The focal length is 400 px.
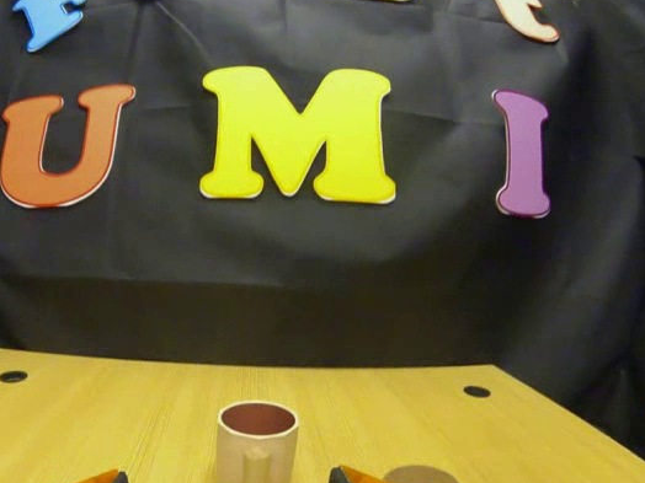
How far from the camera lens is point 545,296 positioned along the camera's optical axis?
72.8cm

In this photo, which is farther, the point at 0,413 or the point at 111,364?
the point at 111,364

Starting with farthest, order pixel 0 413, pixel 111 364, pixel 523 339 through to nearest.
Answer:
pixel 523 339
pixel 111 364
pixel 0 413

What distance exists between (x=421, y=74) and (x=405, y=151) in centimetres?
19.6

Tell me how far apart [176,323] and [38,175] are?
41.0 centimetres

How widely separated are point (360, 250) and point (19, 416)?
23.28 inches

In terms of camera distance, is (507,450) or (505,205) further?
(505,205)

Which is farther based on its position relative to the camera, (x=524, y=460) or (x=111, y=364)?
(x=111, y=364)

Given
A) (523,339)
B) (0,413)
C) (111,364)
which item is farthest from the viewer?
(523,339)

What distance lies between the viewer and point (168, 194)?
62.6 centimetres

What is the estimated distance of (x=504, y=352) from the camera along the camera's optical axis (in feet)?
2.428

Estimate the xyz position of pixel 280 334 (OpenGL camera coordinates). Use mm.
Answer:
(-71, -182, -657)

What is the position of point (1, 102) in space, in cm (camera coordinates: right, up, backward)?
(-60.2, 37.0, -55.8)

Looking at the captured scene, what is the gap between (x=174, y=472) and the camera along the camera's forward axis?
0.304 meters

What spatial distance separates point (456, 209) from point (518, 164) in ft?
0.620

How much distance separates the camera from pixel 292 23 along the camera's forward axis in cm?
66.3

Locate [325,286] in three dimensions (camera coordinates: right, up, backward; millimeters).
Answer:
(6, -86, -659)

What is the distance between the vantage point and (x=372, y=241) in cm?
67.2

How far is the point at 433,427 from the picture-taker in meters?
0.465

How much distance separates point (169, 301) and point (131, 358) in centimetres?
14.7

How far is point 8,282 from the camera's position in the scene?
54.5 centimetres

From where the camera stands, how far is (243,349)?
650 millimetres

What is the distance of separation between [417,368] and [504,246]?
0.317 meters
